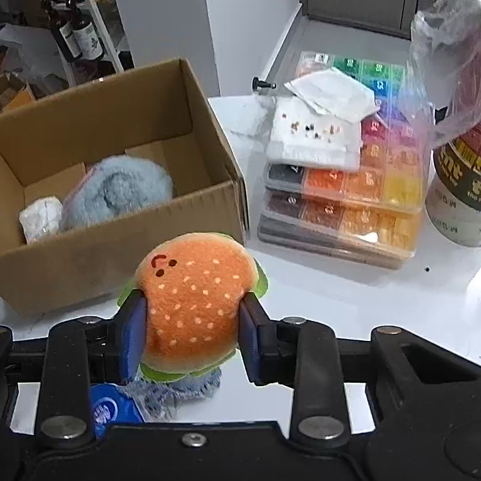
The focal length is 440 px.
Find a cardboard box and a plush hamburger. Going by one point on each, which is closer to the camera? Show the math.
Cardboard box: at (153, 113), depth: about 42.2 cm
Plush hamburger: at (192, 280), depth: about 13.9 cm
Compare the depths: 13.9 < 42.2
Answer: plush hamburger
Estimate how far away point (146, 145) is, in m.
0.449
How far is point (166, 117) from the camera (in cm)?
42.9
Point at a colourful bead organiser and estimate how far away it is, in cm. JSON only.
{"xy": [395, 158], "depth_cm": 33.4}
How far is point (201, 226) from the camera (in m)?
0.309
